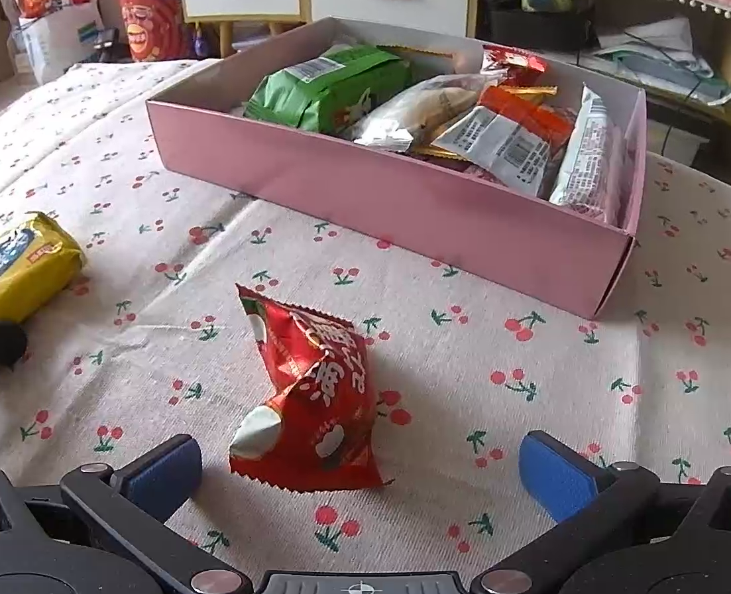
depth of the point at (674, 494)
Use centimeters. ~7.3 centimeters
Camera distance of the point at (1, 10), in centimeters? ~149.3 centimeters
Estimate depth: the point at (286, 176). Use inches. ~9.0 inches
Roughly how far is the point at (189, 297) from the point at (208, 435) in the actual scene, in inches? ~2.7 inches
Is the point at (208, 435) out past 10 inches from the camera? nope
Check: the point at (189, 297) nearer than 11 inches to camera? yep
